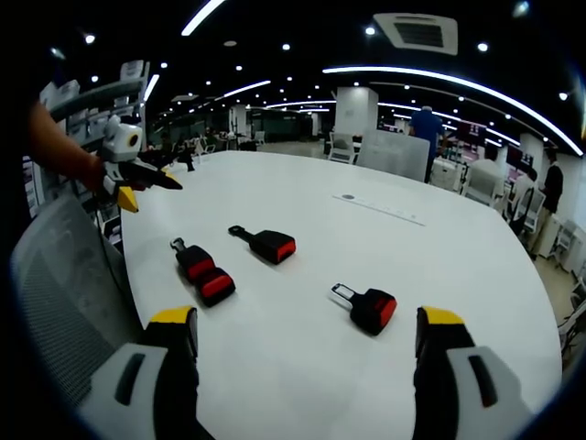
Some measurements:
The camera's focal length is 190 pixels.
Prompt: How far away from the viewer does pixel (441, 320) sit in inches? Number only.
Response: 2.9

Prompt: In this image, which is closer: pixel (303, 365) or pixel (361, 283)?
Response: pixel (303, 365)

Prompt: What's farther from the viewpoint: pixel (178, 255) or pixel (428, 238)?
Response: pixel (428, 238)

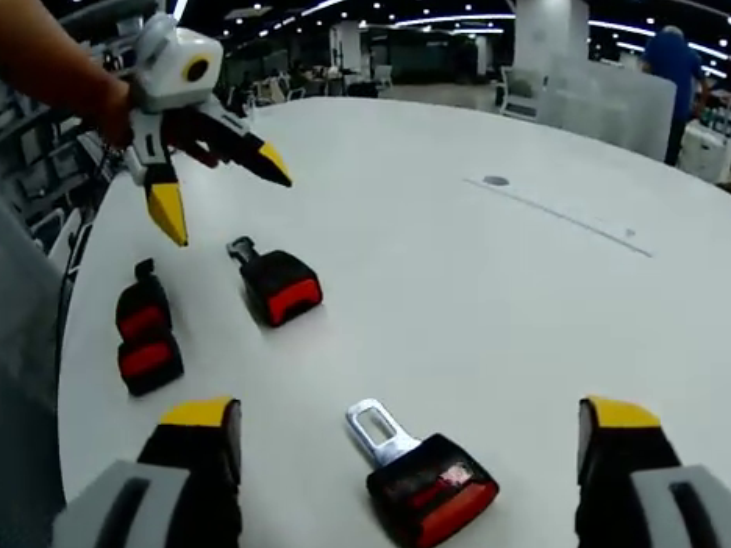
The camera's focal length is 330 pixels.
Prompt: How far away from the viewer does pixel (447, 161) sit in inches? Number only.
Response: 21.2

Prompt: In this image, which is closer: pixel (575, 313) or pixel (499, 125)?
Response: pixel (575, 313)

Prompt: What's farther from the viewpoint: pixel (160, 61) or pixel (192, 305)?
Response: pixel (192, 305)

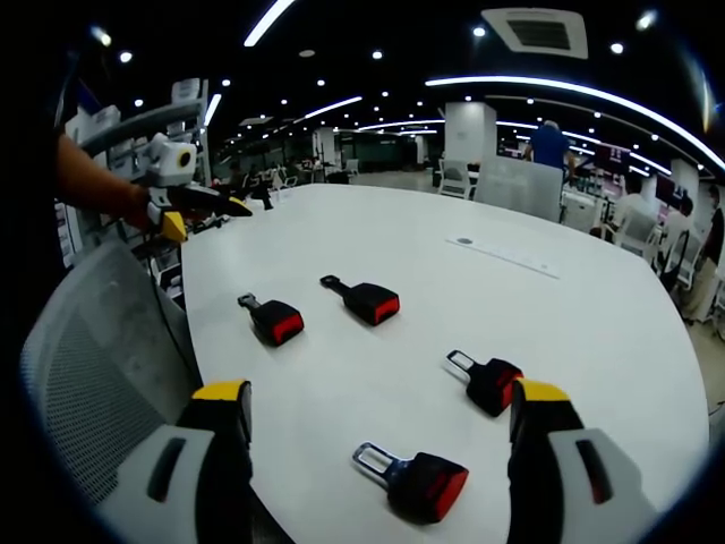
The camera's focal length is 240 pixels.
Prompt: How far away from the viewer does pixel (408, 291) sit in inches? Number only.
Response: 14.6

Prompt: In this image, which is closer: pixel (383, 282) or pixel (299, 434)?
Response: pixel (299, 434)

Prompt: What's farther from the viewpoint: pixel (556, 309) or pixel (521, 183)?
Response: pixel (521, 183)

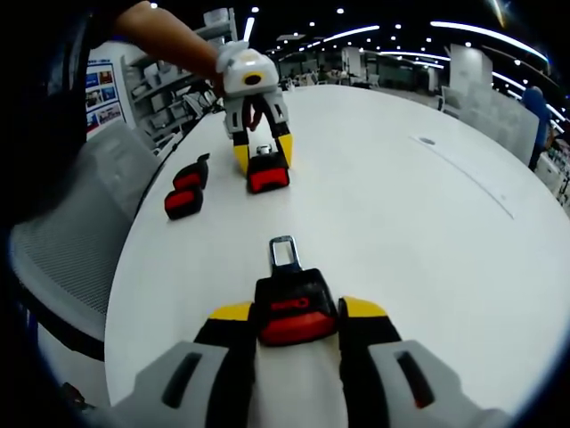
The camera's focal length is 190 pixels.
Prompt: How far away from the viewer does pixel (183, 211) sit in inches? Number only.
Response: 8.2

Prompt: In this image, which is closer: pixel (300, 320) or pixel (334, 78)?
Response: pixel (300, 320)

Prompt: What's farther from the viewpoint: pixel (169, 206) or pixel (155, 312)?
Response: pixel (169, 206)

